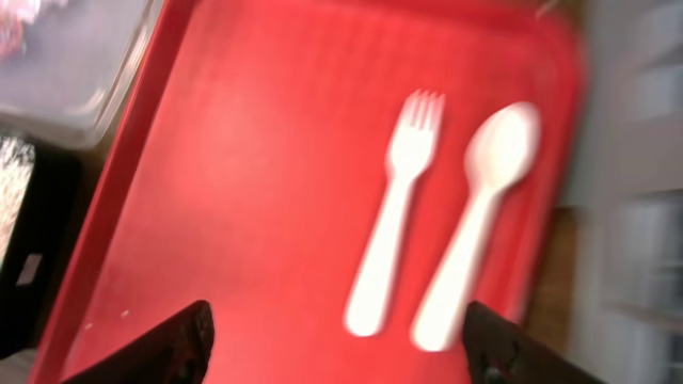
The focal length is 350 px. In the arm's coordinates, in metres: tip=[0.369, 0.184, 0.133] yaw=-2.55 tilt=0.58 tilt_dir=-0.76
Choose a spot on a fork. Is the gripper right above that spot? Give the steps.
Fork: pixel (394, 218)
Spot straight below the gripper: (368, 273)
Offset right in the picture ≈ 0.018 m
Offset up in the picture ≈ 0.035 m
Picture right, in the arm's axes = (cos(yaw), sin(yaw)) = (cos(-2.55), sin(-2.55)) = (-0.830, -0.558)
Picture up, in the arm's axes = (-sin(yaw), cos(yaw)) = (0.558, -0.830)
Move = offset right * picture right + offset up * picture up = 0.018 * (-0.830, -0.558) + 0.035 * (0.558, -0.830) = (0.005, -0.039) m
Target = tip + move = (0.369, 0.184) + (0.005, -0.039) = (0.374, 0.145) m
Length of the move = sqrt(0.005^2 + (-0.039)^2) = 0.039 m
Lined up (within 0.02 m)? 0.039 >= 0.02, so no
